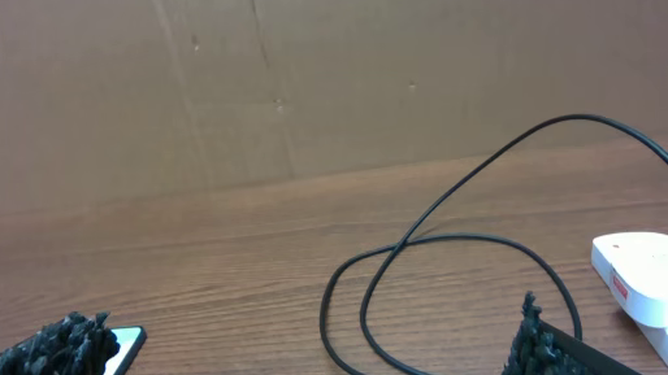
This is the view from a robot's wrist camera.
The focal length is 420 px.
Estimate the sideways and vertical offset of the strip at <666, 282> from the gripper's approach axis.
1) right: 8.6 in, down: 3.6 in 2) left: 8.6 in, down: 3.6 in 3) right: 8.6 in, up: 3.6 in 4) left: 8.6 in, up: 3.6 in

1

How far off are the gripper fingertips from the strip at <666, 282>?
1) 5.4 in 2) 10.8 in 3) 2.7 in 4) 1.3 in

2

